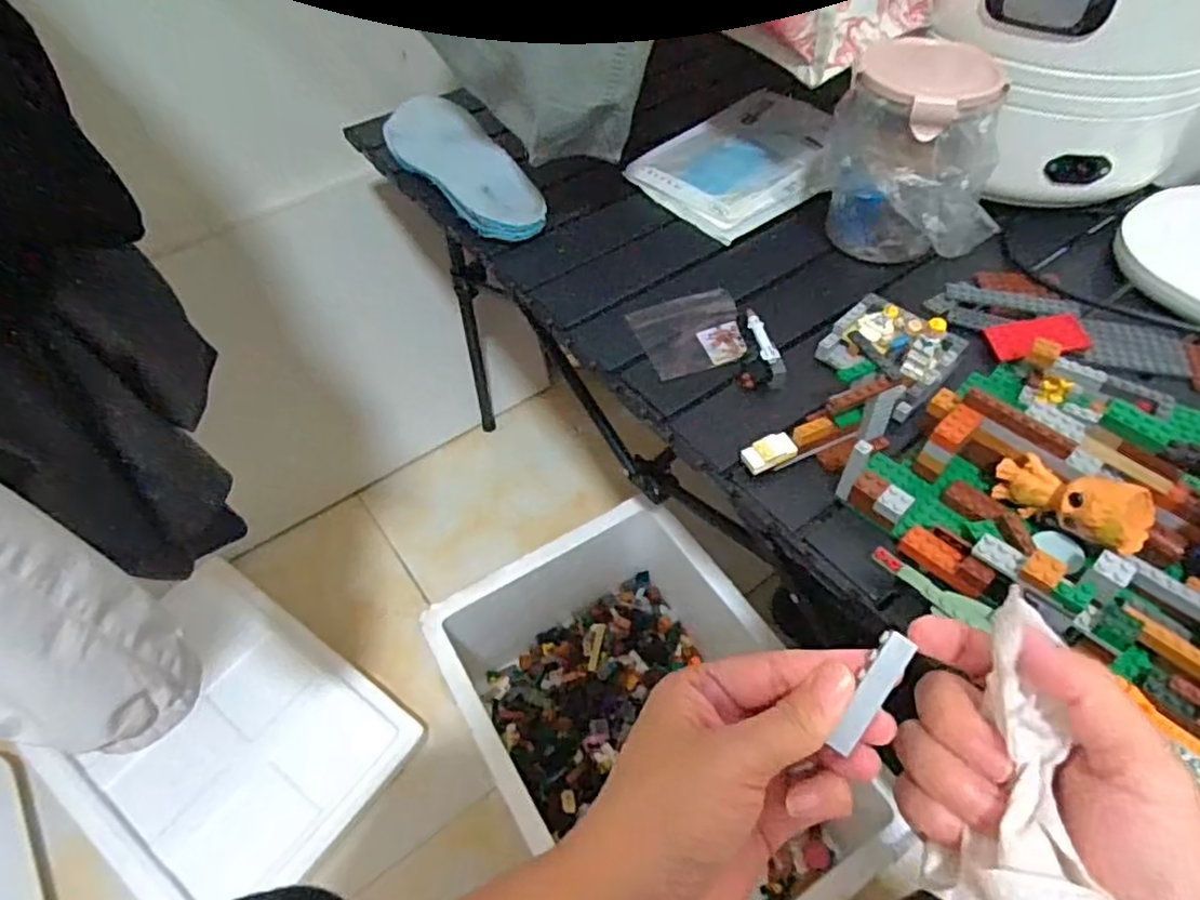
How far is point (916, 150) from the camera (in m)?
0.490
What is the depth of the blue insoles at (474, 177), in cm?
67.9
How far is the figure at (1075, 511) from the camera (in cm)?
39.5
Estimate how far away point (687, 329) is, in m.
0.535
